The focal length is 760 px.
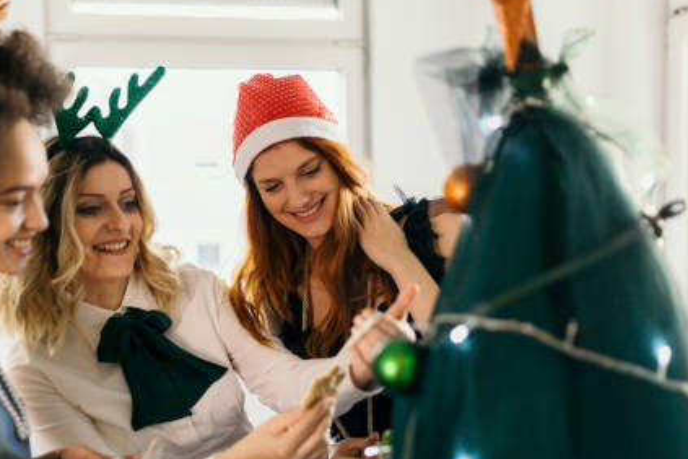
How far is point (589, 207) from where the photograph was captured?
79 cm

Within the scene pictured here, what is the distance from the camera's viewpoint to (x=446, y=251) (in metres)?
1.60

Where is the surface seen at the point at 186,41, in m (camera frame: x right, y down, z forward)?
(-0.65, -0.77, 3.13)

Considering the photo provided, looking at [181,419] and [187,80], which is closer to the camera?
[181,419]

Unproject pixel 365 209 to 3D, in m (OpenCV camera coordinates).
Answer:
(0.05, -0.04, 1.67)

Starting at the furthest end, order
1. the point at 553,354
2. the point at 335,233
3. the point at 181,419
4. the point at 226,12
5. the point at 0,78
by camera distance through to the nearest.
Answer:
the point at 226,12 → the point at 335,233 → the point at 181,419 → the point at 0,78 → the point at 553,354

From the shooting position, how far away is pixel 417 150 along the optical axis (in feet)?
10.9

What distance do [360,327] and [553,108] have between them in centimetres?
41

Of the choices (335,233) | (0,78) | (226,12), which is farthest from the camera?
(226,12)

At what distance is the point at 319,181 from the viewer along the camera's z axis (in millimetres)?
1660

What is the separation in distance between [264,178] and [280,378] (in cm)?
46

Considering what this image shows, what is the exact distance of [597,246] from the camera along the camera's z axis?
0.78 m

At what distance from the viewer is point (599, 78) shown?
2911mm

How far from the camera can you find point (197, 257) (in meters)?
3.31

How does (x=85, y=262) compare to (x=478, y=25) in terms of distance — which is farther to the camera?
(x=478, y=25)

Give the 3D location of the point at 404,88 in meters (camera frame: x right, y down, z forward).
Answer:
(0.25, -0.60, 3.30)

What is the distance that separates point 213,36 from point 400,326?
232 centimetres

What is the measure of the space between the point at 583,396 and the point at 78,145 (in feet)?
3.20

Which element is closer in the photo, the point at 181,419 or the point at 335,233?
the point at 181,419

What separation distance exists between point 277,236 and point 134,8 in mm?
1753

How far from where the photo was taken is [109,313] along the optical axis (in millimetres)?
1383

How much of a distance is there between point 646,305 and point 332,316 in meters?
0.89

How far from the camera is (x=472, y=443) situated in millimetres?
786
